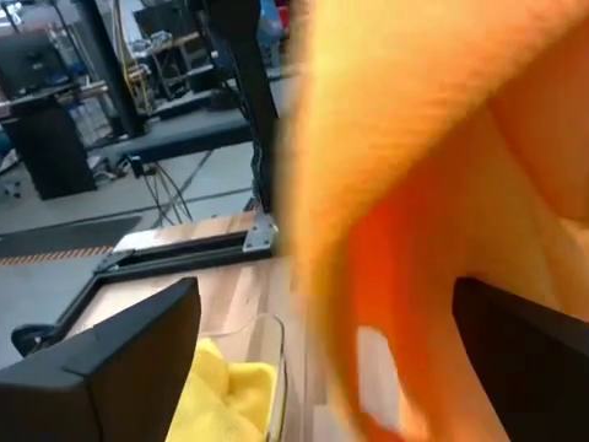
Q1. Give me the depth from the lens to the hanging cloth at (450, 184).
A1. 10.1 centimeters

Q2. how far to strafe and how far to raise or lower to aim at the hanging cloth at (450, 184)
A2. 3.0 centimeters to the right, 3.0 centimeters up

